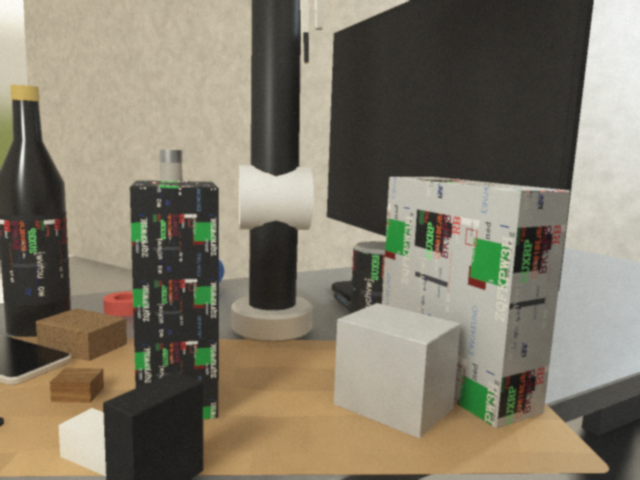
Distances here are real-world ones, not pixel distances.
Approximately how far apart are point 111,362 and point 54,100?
4.61 m

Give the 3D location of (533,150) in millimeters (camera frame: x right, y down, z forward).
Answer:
(237, -99, 578)

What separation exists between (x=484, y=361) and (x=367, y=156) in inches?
20.66

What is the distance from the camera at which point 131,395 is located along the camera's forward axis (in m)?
0.35

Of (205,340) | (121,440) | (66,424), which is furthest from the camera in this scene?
(205,340)

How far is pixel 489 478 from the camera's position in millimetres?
1666

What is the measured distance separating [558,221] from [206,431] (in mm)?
354

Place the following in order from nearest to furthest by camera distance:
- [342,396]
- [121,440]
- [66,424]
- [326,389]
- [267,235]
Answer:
[121,440] → [66,424] → [342,396] → [326,389] → [267,235]

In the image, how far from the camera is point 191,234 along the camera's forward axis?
0.43 metres

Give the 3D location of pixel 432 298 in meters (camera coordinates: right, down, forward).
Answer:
(0.114, 0.059, 0.528)

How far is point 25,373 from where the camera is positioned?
1.707 ft

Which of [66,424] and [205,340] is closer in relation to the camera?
[66,424]

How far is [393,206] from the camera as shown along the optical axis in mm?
576

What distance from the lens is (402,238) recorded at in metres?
0.56

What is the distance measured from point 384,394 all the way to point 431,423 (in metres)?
0.05

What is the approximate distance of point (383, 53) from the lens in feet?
2.82

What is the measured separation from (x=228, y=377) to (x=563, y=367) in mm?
383

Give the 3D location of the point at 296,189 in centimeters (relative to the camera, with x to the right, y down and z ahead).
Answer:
(-2.9, -6.1, 63.1)

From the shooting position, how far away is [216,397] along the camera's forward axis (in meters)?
0.46

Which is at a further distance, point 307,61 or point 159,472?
point 307,61

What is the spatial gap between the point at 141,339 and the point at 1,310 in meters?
0.42

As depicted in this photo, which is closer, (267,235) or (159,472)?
(159,472)

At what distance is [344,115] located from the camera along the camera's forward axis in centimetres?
99.9
